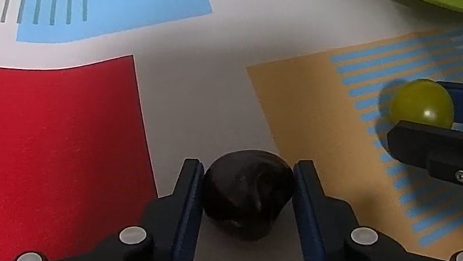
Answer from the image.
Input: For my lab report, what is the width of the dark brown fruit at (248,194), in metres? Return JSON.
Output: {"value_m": 0.027}
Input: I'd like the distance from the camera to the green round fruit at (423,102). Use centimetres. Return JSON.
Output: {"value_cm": 12.9}
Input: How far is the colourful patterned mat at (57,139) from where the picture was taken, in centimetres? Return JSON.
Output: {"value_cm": 12.8}
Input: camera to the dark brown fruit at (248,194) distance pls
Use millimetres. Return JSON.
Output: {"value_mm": 100}
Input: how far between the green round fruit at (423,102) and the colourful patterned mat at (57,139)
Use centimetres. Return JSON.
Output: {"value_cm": 14.9}
